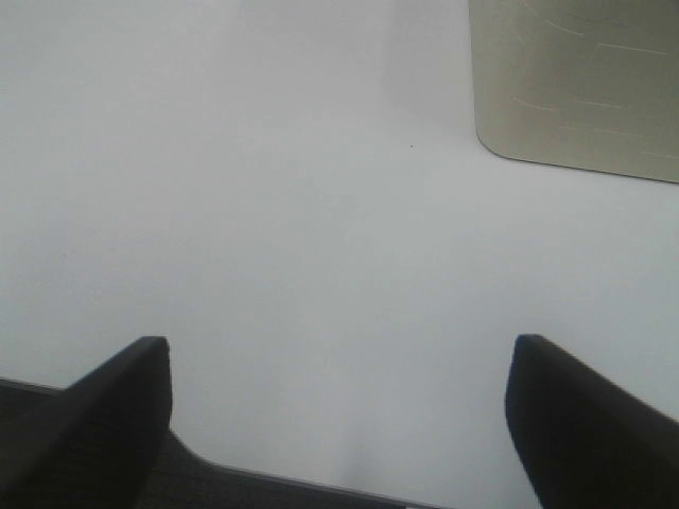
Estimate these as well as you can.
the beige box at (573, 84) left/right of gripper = right
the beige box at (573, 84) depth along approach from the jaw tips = 26.2 centimetres
